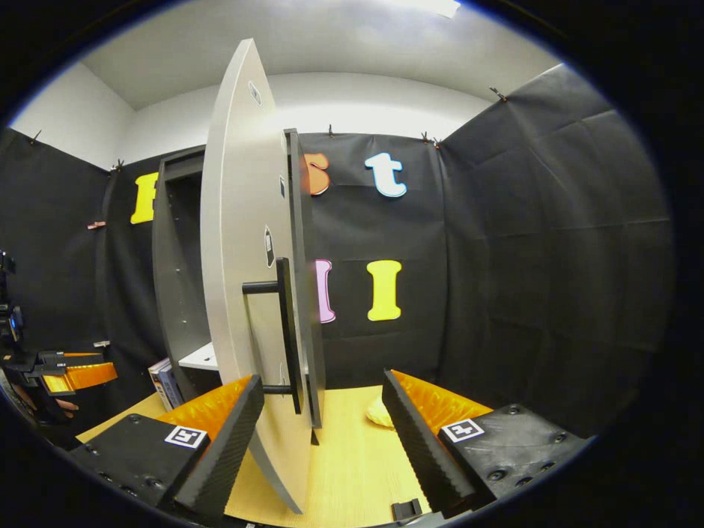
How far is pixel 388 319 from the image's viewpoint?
1.066 m

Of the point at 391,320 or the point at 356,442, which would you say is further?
the point at 391,320

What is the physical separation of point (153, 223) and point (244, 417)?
1.915 feet

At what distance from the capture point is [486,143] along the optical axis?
80.4cm

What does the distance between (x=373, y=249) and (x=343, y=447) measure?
34.86 inches

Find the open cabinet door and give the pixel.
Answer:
(246, 293)

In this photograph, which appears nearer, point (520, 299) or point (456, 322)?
point (520, 299)

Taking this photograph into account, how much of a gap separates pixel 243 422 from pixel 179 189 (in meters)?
0.704

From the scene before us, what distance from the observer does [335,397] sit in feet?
2.566

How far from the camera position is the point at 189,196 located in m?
0.575

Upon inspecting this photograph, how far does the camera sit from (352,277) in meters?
1.045

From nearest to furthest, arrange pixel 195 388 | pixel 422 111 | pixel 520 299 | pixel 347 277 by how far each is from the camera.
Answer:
pixel 195 388
pixel 520 299
pixel 347 277
pixel 422 111

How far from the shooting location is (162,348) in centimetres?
74.8

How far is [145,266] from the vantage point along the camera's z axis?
2.522 ft

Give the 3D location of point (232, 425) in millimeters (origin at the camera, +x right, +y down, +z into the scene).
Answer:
(-51, 84, 75)

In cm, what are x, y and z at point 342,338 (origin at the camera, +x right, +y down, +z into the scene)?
(-3.5, 37.6, 102.6)

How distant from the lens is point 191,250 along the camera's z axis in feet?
1.904

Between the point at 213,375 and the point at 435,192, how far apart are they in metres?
1.316
